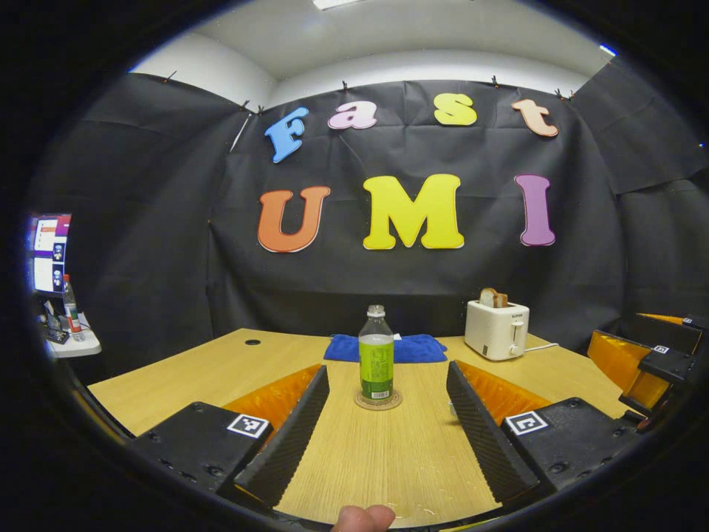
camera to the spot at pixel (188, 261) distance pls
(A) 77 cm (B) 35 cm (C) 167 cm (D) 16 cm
A
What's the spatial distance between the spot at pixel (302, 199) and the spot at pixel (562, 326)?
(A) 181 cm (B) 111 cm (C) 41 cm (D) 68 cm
B
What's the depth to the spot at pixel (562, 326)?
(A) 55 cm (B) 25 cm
A
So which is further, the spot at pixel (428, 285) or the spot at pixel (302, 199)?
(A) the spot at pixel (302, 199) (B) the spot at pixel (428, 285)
A
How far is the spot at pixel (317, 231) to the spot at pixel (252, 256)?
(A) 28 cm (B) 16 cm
A
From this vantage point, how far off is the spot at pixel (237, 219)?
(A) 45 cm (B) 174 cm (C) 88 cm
C
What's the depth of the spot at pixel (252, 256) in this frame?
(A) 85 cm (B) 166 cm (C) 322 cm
A
